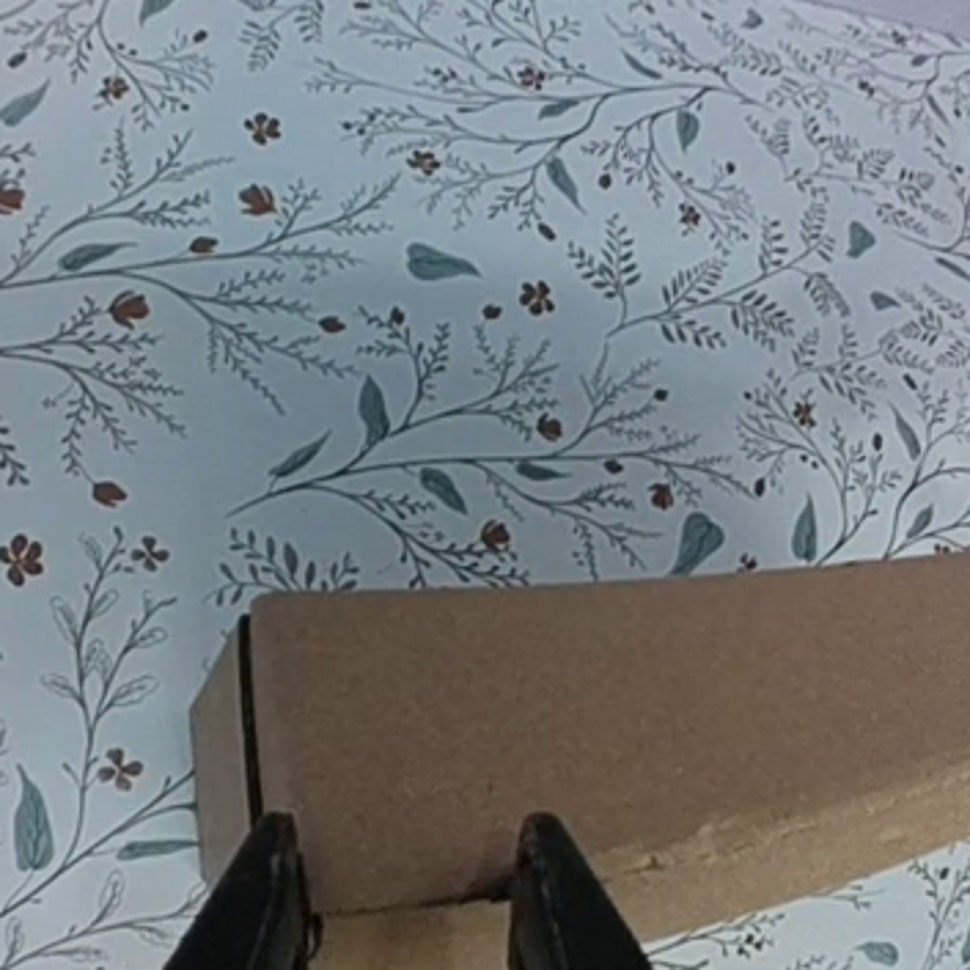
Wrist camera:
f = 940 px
Estimate the left/right move needed to align the gripper with the box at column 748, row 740.

right by 1.8 inches

how much further forward from the gripper tips to the box

approximately 0.9 inches

